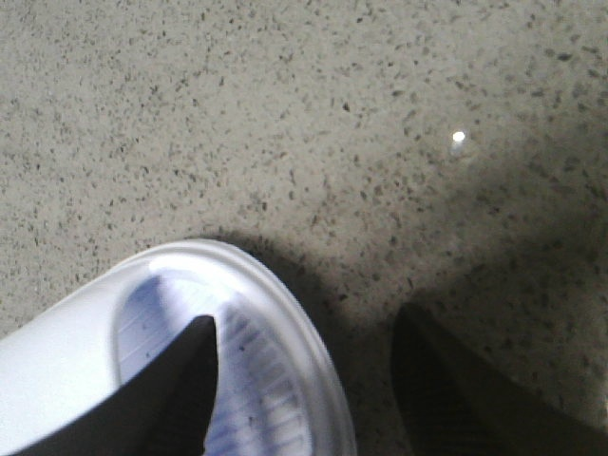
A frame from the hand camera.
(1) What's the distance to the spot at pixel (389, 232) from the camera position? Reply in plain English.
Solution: The spot at pixel (389, 232) is at a depth of 13.6 cm.
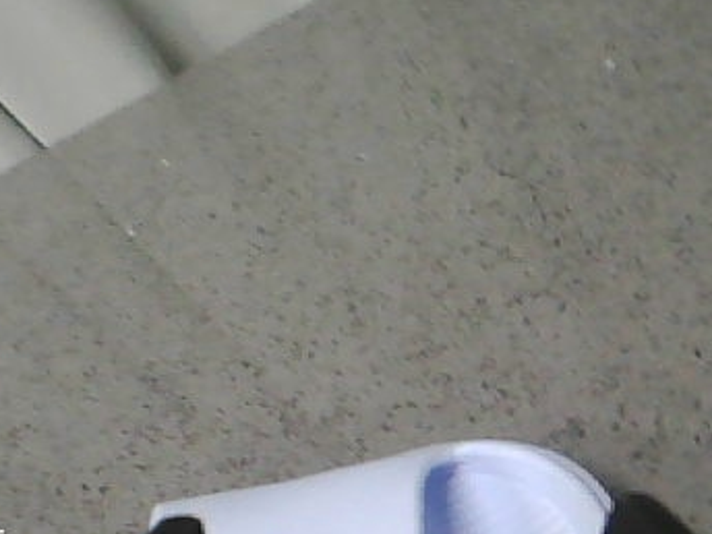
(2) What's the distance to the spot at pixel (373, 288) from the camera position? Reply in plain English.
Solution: The spot at pixel (373, 288) is at a depth of 40.0 cm.
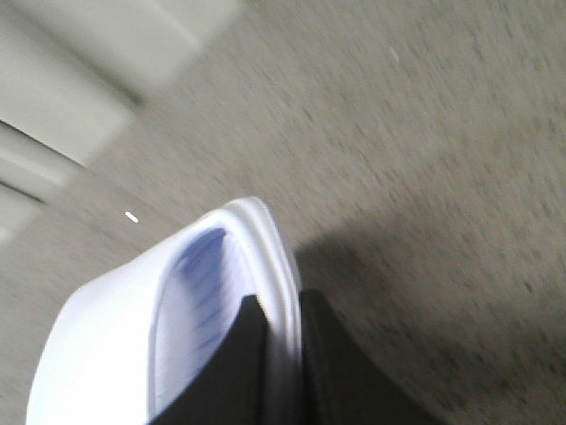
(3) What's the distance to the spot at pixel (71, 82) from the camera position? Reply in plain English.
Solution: The spot at pixel (71, 82) is at a depth of 45.9 cm.
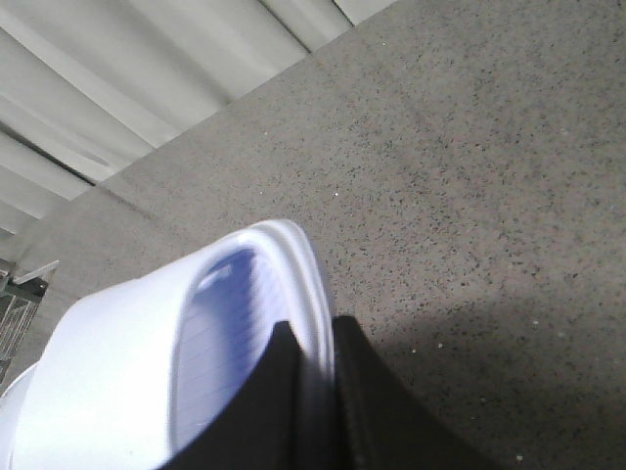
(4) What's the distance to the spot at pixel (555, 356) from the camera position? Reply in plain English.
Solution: The spot at pixel (555, 356) is at a depth of 26.2 cm.
